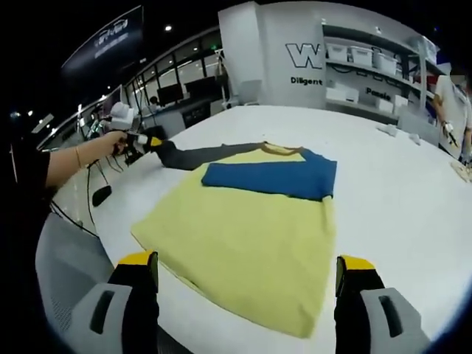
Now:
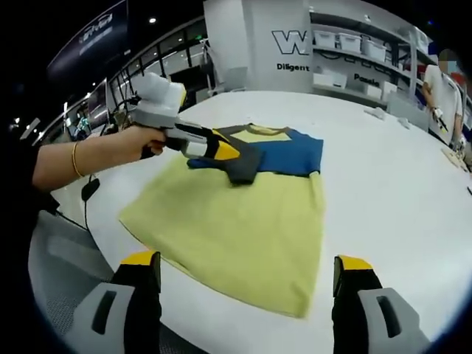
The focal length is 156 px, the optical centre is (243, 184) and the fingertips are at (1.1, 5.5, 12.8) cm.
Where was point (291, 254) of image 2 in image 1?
[300, 277]
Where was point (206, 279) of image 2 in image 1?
[215, 297]
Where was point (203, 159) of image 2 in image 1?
[217, 177]
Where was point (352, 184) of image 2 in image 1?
[362, 208]
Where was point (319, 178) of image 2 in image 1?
[332, 202]
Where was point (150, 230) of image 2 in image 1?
[163, 246]
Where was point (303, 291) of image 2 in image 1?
[310, 312]
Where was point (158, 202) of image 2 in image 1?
[171, 217]
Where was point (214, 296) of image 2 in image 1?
[222, 313]
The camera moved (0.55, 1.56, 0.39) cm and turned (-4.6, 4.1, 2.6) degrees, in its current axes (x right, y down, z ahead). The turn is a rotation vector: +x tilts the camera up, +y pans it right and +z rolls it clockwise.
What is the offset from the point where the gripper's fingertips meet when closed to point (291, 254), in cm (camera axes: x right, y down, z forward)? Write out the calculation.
Same point in image 1: (300, 277)
Lens distortion: too large to triangulate
Depth ≈ 17.6 cm
Right of the camera ≈ 6.0 cm
Down from the camera ≈ 8.8 cm
From the fingertips = (right, down, depth) - fingertips = (6.0, 8.8, 17.6) - (1.1, 5.5, 12.8) = (4.9, 3.3, 4.8) cm
Between the fingers? no
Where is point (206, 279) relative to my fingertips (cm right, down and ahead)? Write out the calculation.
Same point in image 1: (215, 297)
Lens distortion: too large to triangulate
Depth ≈ 16.3 cm
Right of the camera ≈ -4.6 cm
Down from the camera ≈ 11.8 cm
From the fingertips = (right, down, depth) - fingertips = (-4.6, 11.8, 16.3) - (1.1, 5.5, 12.8) = (-5.7, 6.3, 3.5) cm
Between the fingers? no
